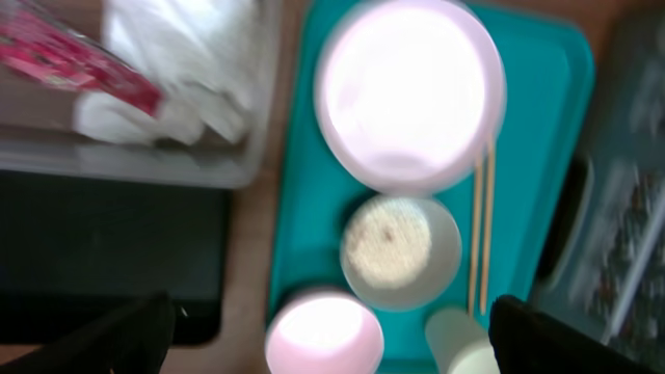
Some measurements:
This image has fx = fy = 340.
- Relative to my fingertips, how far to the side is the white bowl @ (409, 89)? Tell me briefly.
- The left/right gap between the gripper fingers and the white bowl @ (409, 89) measures 7.5 centimetres right.
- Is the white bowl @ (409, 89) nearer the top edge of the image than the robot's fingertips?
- Yes.
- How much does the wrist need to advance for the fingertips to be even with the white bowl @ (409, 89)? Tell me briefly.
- The approach depth from the fingertips to the white bowl @ (409, 89) is about 27.1 centimetres.
